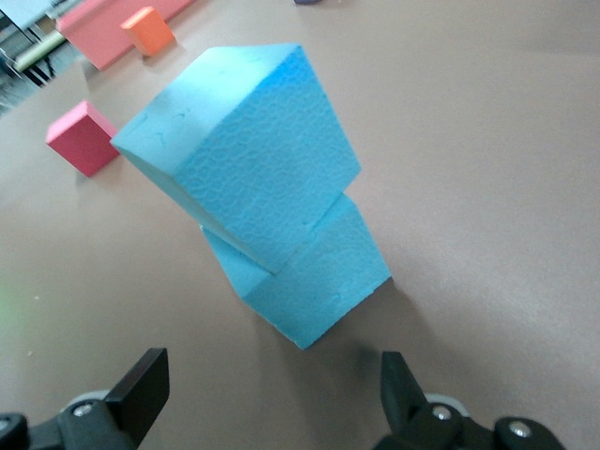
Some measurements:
<question>Is pixel x=523, y=277 nearer the camera than pixel x=379, y=68 is? Return JSON.</question>
<answer>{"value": true}</answer>
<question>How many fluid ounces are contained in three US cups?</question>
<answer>24 US fluid ounces</answer>
<question>What's the distance from my viewpoint to pixel x=350, y=254? Give it in centimeters. Return JSON.</question>
<answer>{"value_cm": 16.2}</answer>
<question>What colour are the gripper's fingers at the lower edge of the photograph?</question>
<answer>The gripper's fingers are black.</answer>
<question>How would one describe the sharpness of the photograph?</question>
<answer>Slightly soft</answer>
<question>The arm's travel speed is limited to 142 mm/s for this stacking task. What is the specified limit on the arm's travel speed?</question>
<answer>142 mm/s</answer>
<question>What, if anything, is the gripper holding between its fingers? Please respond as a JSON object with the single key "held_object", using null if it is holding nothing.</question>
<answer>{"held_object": null}</answer>
<question>Camera distance of the bottom block at x=319, y=280? Give it in centimeters. Return JSON.</question>
<answer>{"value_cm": 16.1}</answer>
